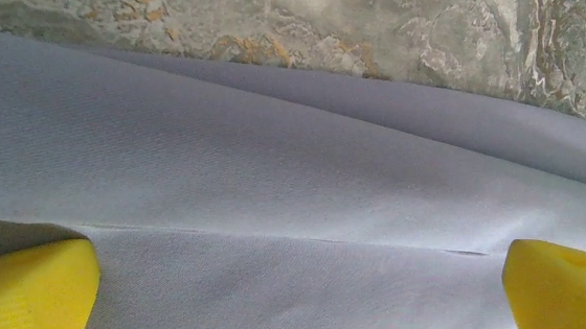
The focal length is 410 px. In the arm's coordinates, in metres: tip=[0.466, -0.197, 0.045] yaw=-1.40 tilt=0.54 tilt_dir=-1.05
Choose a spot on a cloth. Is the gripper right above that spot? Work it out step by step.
Cloth: pixel (288, 170)
Going straight down, the gripper lands at: (275, 237)
Gap right in the picture ≈ 0.003 m
Gap up in the picture ≈ 0.018 m
Picture right, in the arm's axes = (cos(yaw), sin(yaw)) = (cos(-1.40), sin(-1.40)) = (0.170, -0.985)
Picture up, in the arm's axes = (-sin(yaw), cos(yaw)) = (0.985, 0.170)
Move = gap right × picture right + gap up × picture up = 0.003 × (0.170, -0.985) + 0.018 × (0.985, 0.170) = (0.018, 0.000) m
New position = tip + move = (0.466, -0.197) + (0.018, 0.000) = (0.484, -0.197) m
Distance to move = √(0.018² + 0.000²) = 0.018 m
Lined up (within 0.02 m)? 0.018 < 0.02, so yes
